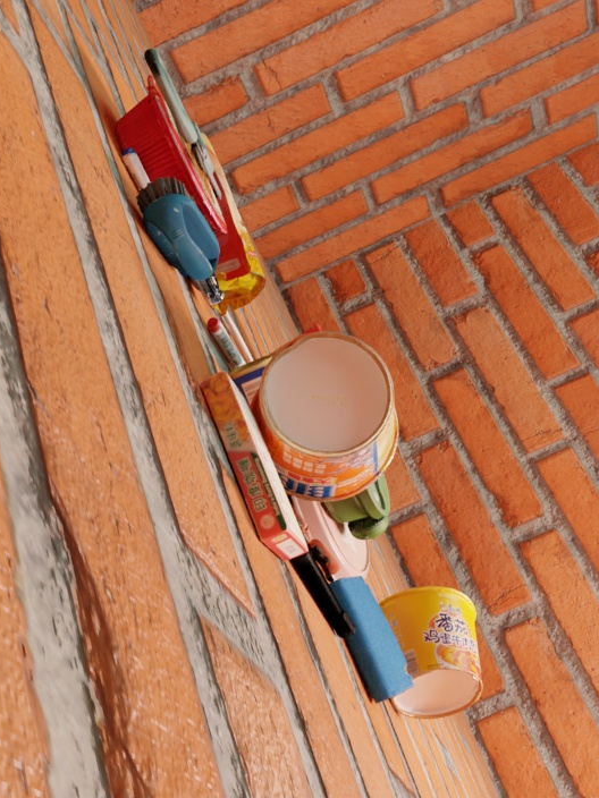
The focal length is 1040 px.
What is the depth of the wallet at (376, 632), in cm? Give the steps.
Opposite edges: (343, 578), (394, 697)
Actual size ~ 13.7 cm
Apparent size = sqrt((394 - 343)**2 + (697 - 578)**2) = 129 px
Depth = focal length * actual size / apparent size = 1040 * 13.7 / 129 = 110.4 cm
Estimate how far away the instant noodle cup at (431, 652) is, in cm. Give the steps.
Opposite edges: (431, 586), (431, 718)
Actual size ~ 15.9 cm
Apparent size = 718 - 586 = 132 px
Depth = focal length * actual size / apparent size = 1040 * 15.9 / 132 = 125.3 cm
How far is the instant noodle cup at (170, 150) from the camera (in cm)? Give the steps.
Opposite edges: (148, 87), (225, 236)
Actual size ~ 18.8 cm
Apparent size = sqrt((225 - 148)**2 + (236 - 87)**2) = 168 px
Depth = focal length * actual size / apparent size = 1040 * 18.8 / 168 = 116.4 cm
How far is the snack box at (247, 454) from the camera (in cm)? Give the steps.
Opposite edges: (214, 375), (290, 559)
Actual size ~ 17.2 cm
Apparent size = sqrt((290 - 214)**2 + (559 - 375)**2) = 199 px
Depth = focal length * actual size / apparent size = 1040 * 17.2 / 199 = 89.9 cm
